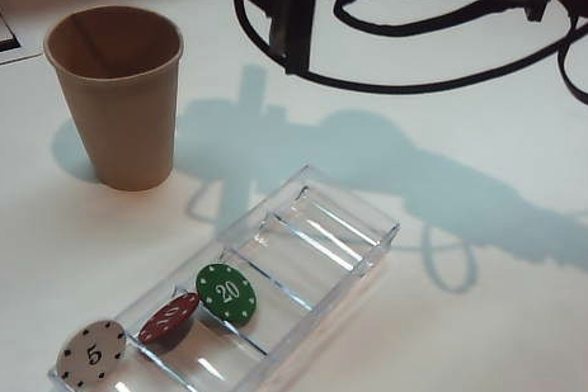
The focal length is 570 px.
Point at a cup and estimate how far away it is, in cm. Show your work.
Location: (118, 91)
Edges: (71, 117), (178, 73)
Size in the image = √((178 − 71)² + (117 − 73)²) = 116 px
Actual size ≈ 6.8 cm
Distance = focal length × actual size / size in the image = 570 × 6.8 / 116 = 33.4 cm
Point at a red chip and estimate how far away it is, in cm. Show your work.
Location: (168, 321)
Edges: (141, 340), (198, 296)
Size in the image = √((198 − 141)² + (340 − 296)²) = 72 px
Actual size ≈ 3.7 cm
Distance = focal length × actual size / size in the image = 570 × 3.7 / 72 = 29.3 cm
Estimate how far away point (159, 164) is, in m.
0.375
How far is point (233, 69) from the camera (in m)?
0.477
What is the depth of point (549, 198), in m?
0.425
